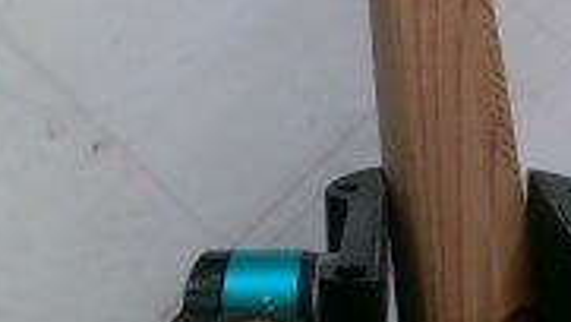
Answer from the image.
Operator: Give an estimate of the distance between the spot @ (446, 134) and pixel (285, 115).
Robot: approximately 10.8 centimetres
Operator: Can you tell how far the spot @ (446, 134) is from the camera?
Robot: approximately 8.2 centimetres
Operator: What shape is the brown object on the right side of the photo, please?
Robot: Long and straight, like a bar.
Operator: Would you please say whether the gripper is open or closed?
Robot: The gripper is partly open, with its jaws on either side of a piece of wood.
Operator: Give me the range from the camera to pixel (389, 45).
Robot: approximately 9.0 centimetres
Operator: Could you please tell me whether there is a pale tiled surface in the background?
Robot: Yes, there is.
